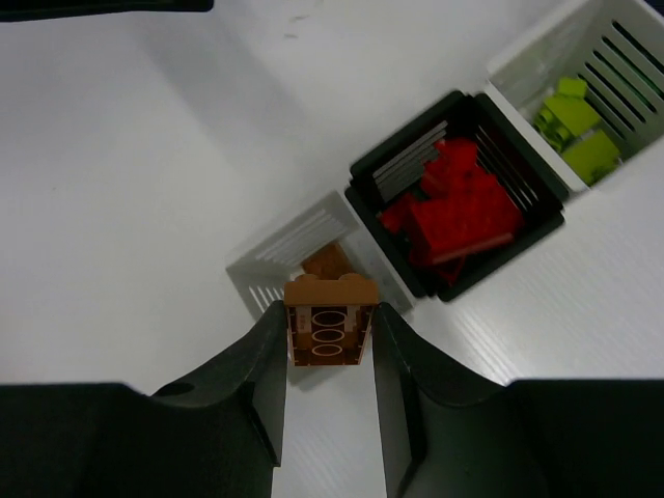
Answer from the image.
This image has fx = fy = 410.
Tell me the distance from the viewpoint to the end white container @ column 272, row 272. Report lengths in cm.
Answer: Seen from the camera, the end white container @ column 272, row 272 lies at a depth of 28 cm.
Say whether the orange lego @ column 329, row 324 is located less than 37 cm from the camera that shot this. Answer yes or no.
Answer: yes
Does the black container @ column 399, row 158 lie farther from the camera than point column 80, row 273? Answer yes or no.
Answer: no
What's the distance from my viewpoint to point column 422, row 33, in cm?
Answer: From where the picture was taken, point column 422, row 33 is about 32 cm away.
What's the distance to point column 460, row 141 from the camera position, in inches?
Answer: Relative to the camera, point column 460, row 141 sits at a depth of 10 in.
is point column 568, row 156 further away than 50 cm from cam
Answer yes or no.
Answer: no
